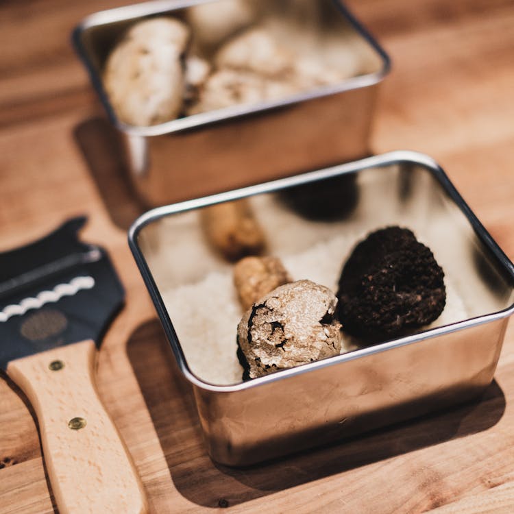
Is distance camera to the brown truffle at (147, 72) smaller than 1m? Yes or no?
yes

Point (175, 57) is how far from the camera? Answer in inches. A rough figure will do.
23in

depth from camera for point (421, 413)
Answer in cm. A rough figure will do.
50cm

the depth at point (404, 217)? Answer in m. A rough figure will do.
0.56m

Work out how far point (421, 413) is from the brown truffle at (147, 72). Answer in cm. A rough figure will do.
23cm

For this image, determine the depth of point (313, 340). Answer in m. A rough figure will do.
0.48m

